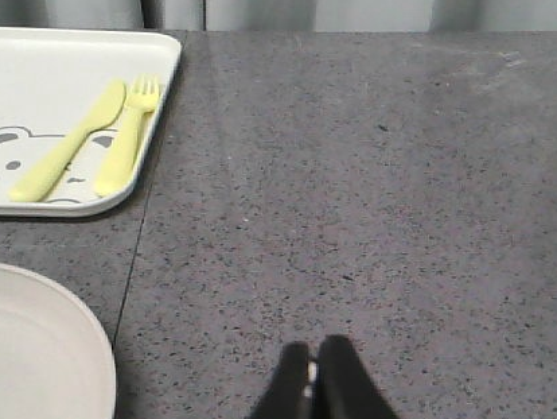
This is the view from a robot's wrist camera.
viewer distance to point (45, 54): 600 mm
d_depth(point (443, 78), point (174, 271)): 199 mm
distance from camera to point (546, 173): 464 mm
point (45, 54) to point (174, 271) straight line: 313 mm
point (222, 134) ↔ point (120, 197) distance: 112 mm
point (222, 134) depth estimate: 504 mm
